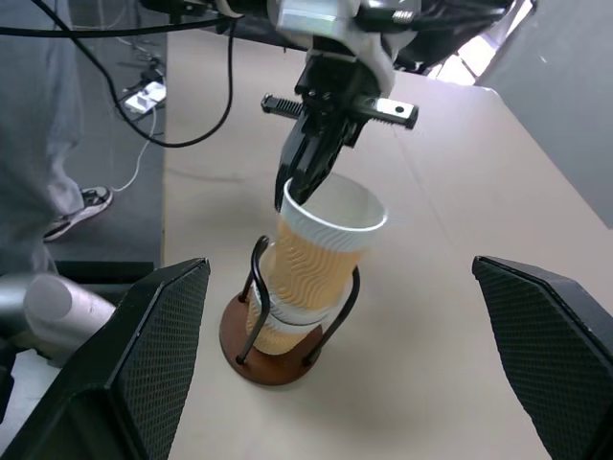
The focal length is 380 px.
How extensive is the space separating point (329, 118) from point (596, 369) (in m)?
0.228

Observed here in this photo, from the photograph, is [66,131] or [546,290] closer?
[546,290]

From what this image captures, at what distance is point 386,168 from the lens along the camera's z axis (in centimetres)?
58.7

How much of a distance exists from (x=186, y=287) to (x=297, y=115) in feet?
0.803

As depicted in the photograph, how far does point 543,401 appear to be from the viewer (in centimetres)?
7.4

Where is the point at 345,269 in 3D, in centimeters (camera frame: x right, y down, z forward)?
(2.9, 2.7, 25.4)

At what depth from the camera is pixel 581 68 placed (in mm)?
889

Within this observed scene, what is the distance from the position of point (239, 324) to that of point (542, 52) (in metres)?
1.061

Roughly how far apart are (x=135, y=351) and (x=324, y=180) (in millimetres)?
224

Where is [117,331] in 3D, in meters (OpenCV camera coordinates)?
(-0.032, 0.018, 0.066)

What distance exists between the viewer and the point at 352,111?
0.263 metres

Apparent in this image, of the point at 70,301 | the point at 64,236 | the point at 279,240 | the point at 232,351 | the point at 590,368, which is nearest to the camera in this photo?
the point at 590,368

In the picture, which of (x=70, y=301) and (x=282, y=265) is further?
(x=70, y=301)

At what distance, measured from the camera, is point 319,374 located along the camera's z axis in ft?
1.191

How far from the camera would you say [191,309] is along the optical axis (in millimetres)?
88

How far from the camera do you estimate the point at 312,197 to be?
279mm

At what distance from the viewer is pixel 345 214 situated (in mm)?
279

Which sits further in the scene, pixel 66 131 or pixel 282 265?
pixel 66 131

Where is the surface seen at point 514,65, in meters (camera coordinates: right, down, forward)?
(0.571, -0.437, 1.002)

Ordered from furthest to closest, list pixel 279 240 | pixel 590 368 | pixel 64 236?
pixel 64 236 → pixel 279 240 → pixel 590 368

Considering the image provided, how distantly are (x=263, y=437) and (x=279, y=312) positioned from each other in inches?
4.45

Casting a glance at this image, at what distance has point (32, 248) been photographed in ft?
2.926

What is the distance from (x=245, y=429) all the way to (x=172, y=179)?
0.283m
